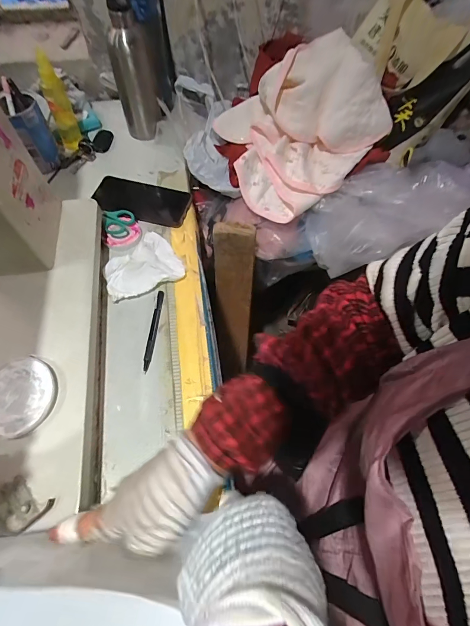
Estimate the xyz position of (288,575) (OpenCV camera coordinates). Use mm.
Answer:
(27, 135, 172)

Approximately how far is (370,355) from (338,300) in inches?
2.50

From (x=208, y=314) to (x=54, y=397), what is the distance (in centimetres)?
22.8

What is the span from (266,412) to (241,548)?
10.5cm

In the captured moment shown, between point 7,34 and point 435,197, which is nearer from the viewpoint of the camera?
point 435,197

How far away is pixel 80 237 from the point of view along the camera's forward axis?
0.485m

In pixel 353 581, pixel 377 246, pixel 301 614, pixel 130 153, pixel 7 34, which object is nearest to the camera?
pixel 301 614

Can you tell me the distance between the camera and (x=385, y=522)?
8.93 inches

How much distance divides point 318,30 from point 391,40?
0.531ft

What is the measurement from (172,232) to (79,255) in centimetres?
15.7

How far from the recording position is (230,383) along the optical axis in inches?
12.12

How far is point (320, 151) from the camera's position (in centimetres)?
68.3

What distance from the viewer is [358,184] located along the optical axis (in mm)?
649

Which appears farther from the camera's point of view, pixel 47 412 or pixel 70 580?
pixel 47 412

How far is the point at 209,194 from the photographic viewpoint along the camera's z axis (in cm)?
69.0

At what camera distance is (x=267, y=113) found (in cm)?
65.1

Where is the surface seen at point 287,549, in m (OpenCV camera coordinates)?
(0.030, 0.133, 0.188)

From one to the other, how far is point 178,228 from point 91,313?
0.218 meters

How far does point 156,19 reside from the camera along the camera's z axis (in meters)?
0.584

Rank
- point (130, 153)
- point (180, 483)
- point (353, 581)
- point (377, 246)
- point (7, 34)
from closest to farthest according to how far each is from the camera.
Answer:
point (180, 483)
point (353, 581)
point (377, 246)
point (130, 153)
point (7, 34)

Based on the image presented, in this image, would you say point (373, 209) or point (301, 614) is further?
point (373, 209)

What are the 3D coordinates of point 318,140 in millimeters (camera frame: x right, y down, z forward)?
(168, -345, 670)

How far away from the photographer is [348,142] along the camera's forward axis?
2.151ft
